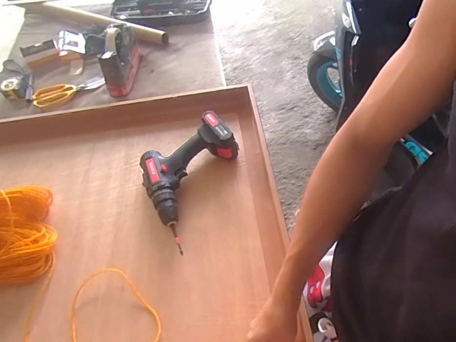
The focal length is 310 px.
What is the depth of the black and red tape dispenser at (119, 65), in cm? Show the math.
Edge pixels: (128, 26), (109, 94)
Actual size ≈ 20.2 cm
Apparent size = sqrt((128 - 109)^2 + (94 - 26)^2) = 71 px
Depth = focal length * actual size / apparent size = 310 * 20.2 / 71 = 88.2 cm
